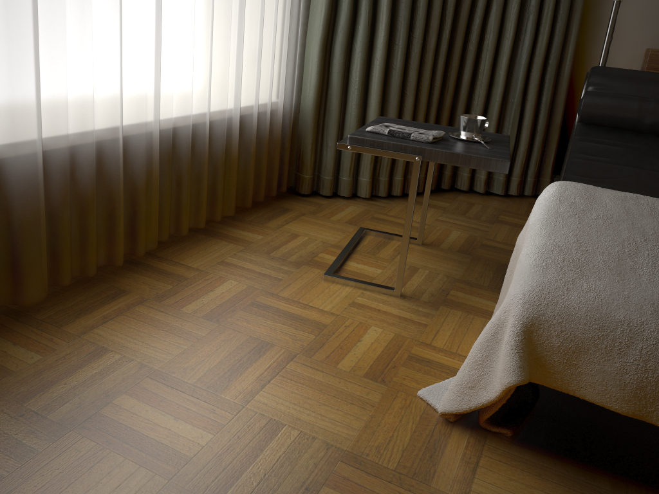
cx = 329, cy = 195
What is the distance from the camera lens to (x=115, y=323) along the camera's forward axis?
160 cm

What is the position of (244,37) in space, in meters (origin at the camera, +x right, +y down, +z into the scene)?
(-0.34, -0.64, 2.30)

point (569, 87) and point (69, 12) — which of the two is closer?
point (69, 12)

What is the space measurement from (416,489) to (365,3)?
2.11 meters

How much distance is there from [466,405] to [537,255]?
1.23ft

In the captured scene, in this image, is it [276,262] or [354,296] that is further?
[276,262]

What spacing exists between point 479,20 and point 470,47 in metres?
0.14

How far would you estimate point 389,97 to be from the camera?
284 centimetres

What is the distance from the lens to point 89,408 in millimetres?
1256

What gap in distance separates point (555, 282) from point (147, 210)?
51.9 inches

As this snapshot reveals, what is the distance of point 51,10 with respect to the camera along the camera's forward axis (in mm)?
1464

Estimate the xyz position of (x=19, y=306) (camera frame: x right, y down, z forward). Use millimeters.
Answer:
(-888, 317, 1630)

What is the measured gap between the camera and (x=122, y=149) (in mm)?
1748

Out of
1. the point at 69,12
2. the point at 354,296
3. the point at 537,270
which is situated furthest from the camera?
the point at 354,296

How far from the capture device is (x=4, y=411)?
122 cm

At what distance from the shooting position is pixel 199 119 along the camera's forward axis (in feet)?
6.94

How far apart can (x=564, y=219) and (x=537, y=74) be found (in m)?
1.92

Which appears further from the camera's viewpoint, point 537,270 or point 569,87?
point 569,87

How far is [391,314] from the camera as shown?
1.81 meters

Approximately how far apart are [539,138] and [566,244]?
2038mm

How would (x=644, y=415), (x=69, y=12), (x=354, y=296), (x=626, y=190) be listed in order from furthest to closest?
(x=626, y=190) > (x=354, y=296) > (x=69, y=12) > (x=644, y=415)

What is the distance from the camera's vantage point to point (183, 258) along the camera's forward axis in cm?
205

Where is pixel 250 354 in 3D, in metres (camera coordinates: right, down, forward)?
(-0.21, 0.42, 1.52)
